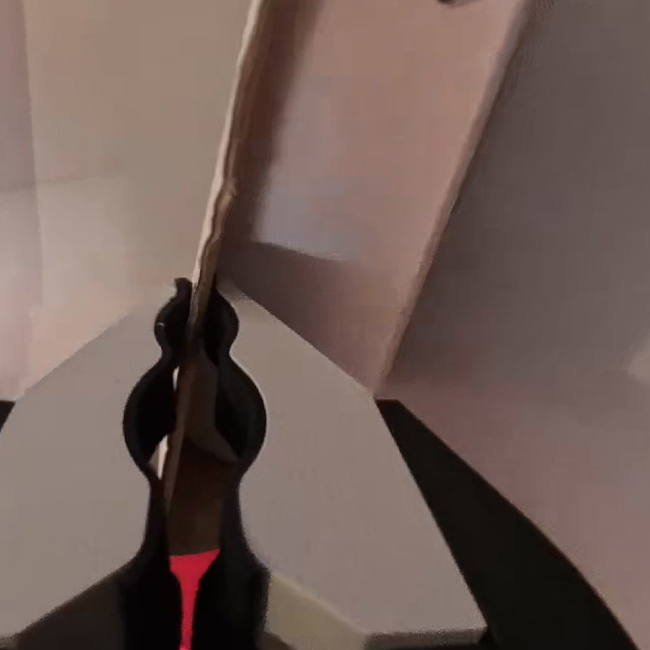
point <151, 507> depth (from camera):
0.074 metres.
farther from viewpoint point <309, 46> vs point <492, 627>:
Point <309, 46>.
point <288, 493> depth from viewpoint:
0.080 metres.
greater camera distance (point <542, 20>, point <240, 14>):
Point <240, 14>.
dist point <151, 507> to point <4, 143>:
0.382 metres.
